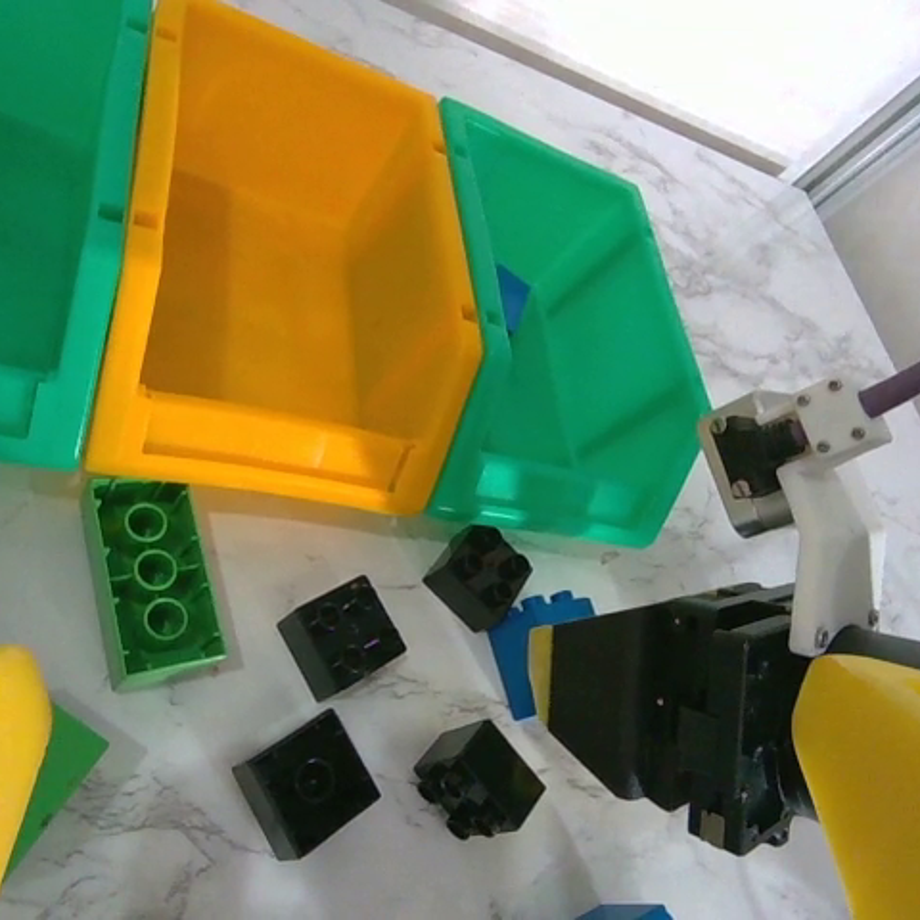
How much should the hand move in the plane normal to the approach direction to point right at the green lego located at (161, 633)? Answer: Left: 8.1 cm, down: 8.9 cm.
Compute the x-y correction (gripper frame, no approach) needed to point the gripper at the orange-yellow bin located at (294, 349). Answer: Left: 5.7 cm, down: 4.7 cm.
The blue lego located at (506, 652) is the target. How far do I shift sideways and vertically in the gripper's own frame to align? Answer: Right: 3.4 cm, down: 14.4 cm.
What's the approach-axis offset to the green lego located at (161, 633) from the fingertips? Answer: 10.5 cm.
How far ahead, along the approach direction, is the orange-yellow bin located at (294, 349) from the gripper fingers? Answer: 23.5 cm.
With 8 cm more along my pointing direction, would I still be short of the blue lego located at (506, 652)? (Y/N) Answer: Y.
